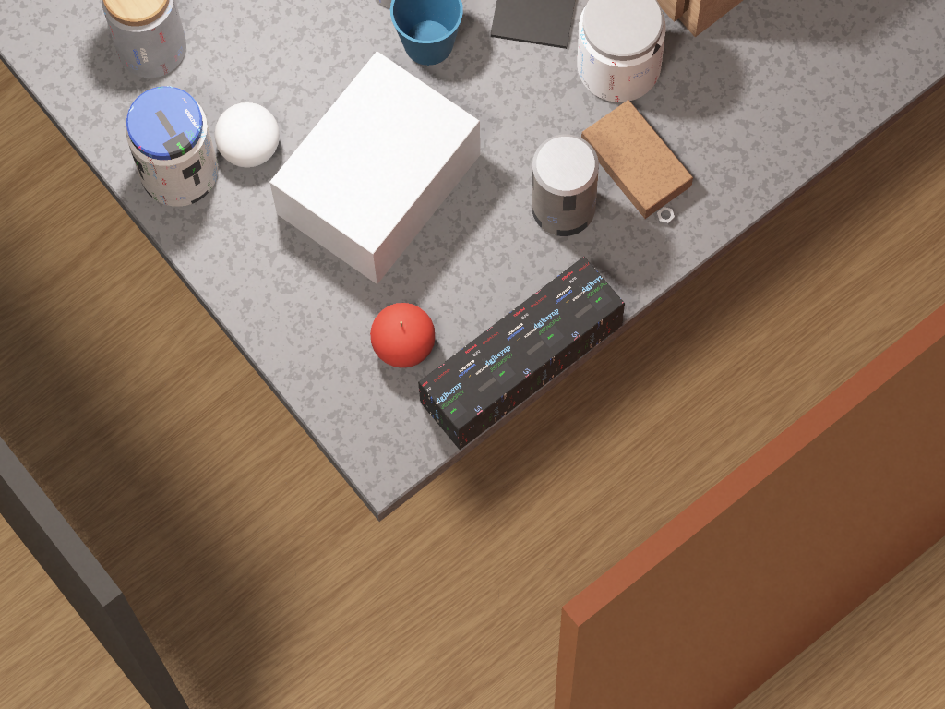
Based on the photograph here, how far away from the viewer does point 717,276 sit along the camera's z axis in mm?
3528

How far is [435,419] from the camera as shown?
109.69 inches

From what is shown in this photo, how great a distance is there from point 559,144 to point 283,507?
2.817ft

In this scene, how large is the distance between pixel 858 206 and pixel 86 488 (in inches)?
41.19

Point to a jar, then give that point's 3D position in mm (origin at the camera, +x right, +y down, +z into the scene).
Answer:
(620,47), at (149, -309, 2790)

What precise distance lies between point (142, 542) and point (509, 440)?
0.474m

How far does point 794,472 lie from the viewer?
7.340 ft

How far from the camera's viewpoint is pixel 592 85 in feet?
9.432

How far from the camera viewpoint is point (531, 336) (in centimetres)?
274.3

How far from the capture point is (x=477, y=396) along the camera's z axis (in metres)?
2.724

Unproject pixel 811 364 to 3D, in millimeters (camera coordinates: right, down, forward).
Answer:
(428, 12, 3490)

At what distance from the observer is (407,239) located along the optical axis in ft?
9.290

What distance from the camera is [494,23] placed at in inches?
114.98

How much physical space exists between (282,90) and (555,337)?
0.416m

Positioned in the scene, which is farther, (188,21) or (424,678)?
(424,678)

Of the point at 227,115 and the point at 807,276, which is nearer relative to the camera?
the point at 227,115

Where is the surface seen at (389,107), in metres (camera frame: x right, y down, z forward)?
(-0.084, -0.250, 2.800)
